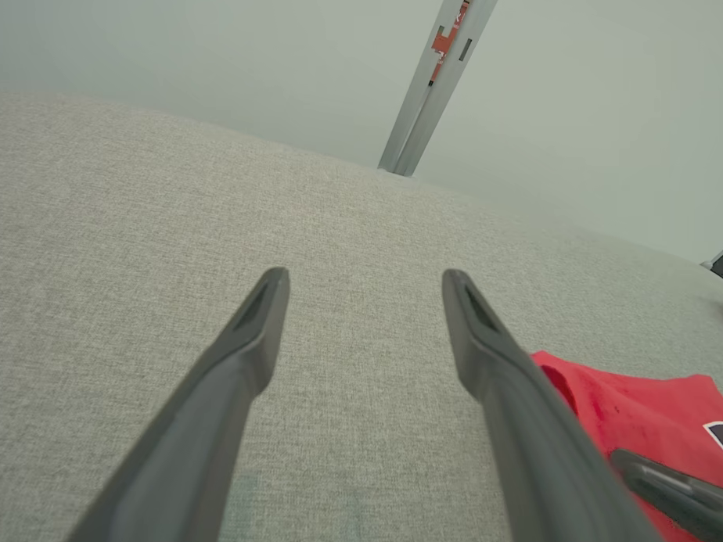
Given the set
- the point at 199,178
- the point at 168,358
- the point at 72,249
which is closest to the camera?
the point at 168,358

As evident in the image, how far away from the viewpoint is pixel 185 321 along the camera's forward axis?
0.208m

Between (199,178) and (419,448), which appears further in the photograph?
(199,178)

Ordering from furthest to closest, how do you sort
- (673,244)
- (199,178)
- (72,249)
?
(673,244), (199,178), (72,249)

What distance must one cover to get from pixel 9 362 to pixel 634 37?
0.919 metres

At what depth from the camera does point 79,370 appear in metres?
0.173

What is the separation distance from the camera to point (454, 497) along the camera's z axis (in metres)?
0.192

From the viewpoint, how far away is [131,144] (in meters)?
0.314

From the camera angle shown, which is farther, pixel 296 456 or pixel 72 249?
pixel 72 249

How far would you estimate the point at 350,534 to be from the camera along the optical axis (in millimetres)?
167

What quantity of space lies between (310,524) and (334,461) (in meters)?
0.028

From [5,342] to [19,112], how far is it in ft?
0.841

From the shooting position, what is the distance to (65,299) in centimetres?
19.4

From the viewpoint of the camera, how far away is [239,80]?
61.2 cm

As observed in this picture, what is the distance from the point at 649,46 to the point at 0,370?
3.113ft

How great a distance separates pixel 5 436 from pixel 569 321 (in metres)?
0.367

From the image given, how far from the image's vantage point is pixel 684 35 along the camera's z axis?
0.642m

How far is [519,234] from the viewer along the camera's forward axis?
42.1 centimetres

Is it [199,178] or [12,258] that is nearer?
[12,258]

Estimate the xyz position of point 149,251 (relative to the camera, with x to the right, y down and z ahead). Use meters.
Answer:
(-0.132, -0.013, 0.234)

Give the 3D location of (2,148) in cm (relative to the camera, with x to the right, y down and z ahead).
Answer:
(-26.8, -9.2, 26.4)

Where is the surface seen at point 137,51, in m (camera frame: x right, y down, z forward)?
(-0.349, -0.345, 0.563)

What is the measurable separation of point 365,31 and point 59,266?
0.567 meters
